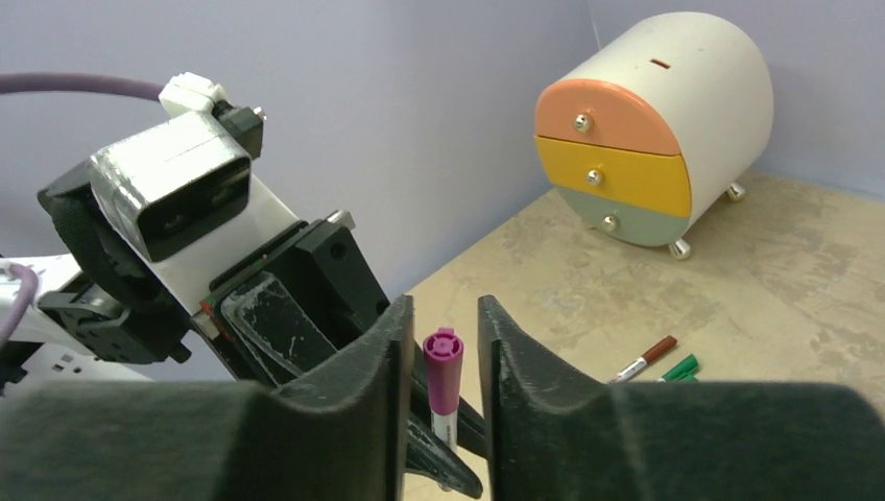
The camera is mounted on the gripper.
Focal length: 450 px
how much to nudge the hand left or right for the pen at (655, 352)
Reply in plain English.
Looks like 22.7 centimetres to the right.
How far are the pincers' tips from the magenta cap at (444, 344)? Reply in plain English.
1.5 centimetres from the fingertips.
